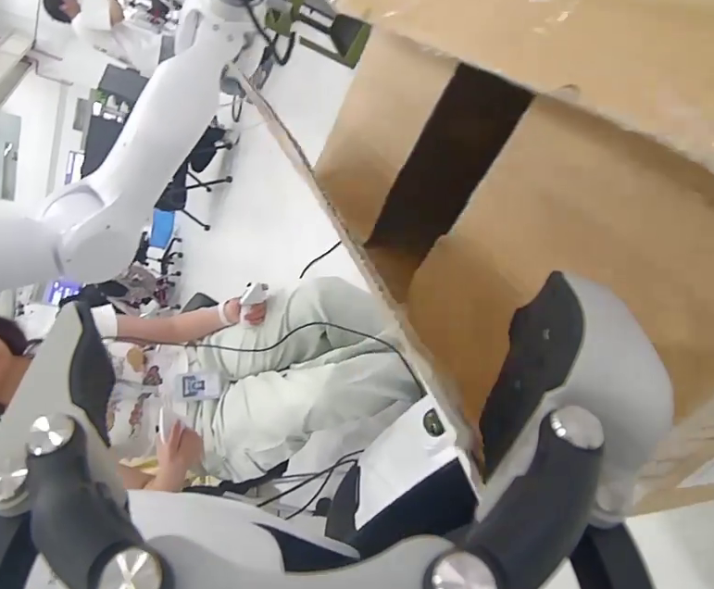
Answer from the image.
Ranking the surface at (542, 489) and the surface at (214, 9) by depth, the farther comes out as the surface at (214, 9).
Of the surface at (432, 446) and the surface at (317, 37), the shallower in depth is the surface at (432, 446).
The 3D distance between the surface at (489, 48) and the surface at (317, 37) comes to 180.3 cm.
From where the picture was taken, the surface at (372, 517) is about 80.9 cm away.
